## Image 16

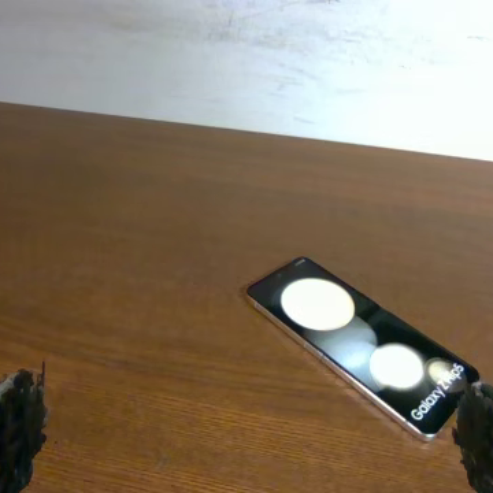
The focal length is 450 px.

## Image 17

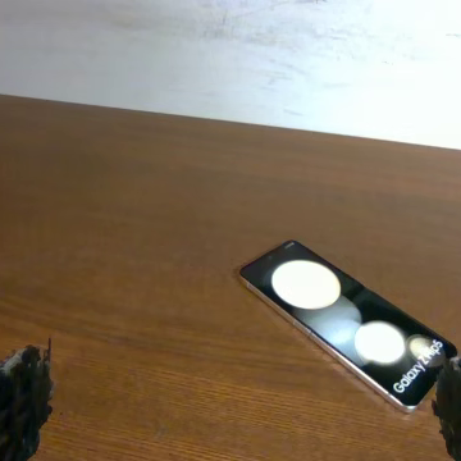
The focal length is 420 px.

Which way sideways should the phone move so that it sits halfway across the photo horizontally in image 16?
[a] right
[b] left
b
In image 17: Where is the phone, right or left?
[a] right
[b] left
a
